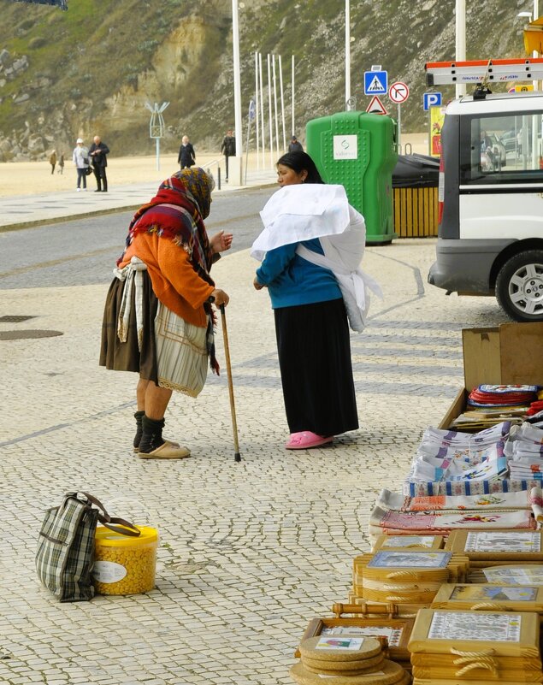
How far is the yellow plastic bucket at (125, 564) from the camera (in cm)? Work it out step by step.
Edge pixels: (136, 525), (136, 594)
True size: about 26.9 cm
Size in pixels = 594 - 525 = 69 px
Focal length: about 1280 px
Depth = focal length * true size / size in pixels = 1280 * 26.9 / 69 = 499.0 cm
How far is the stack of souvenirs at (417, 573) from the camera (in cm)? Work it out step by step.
Edge pixels: (352, 576), (466, 576)
True size: about 33.2 cm
Size in pixels = 466 - 352 = 114 px
Depth = focal length * true size / size in pixels = 1280 * 33.2 / 114 = 372.8 cm
